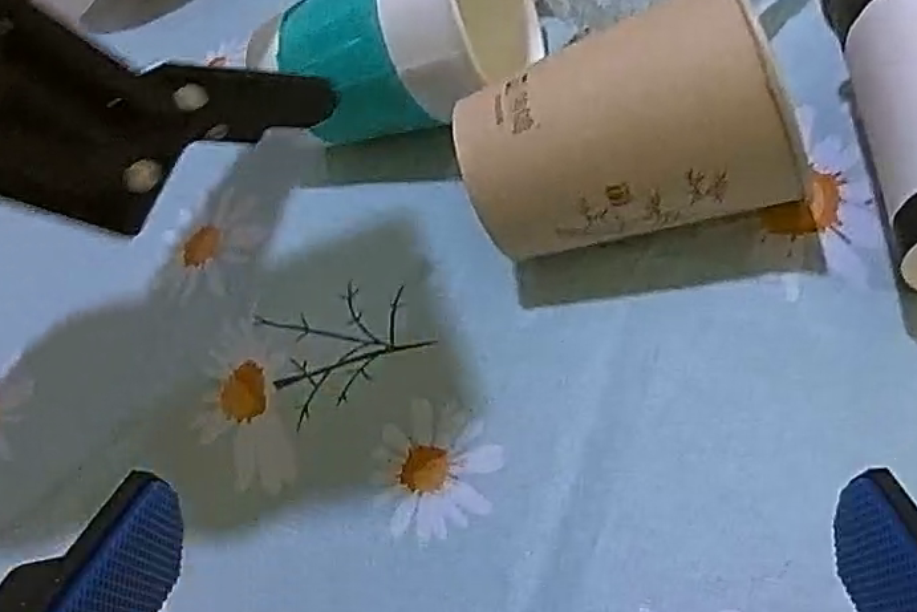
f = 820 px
Splitting the image with a vertical line between the brown paper cup at (662, 121) and the teal-sleeved cup at (434, 20), is the teal-sleeved cup at (434, 20) in the right or left part?
A. right B. left
Answer: B
Trimming the image from the top edge downward, which of the teal-sleeved cup at (434, 20) or the brown paper cup at (662, 121) stays visible longer?
A. the brown paper cup B. the teal-sleeved cup
Answer: A
Suppose a tracker confused the two and placed the teal-sleeved cup at (434, 20) at the brown paper cup at (662, 121)'s location. In the image, is its error toward the right or left?
A. right B. left
Answer: A
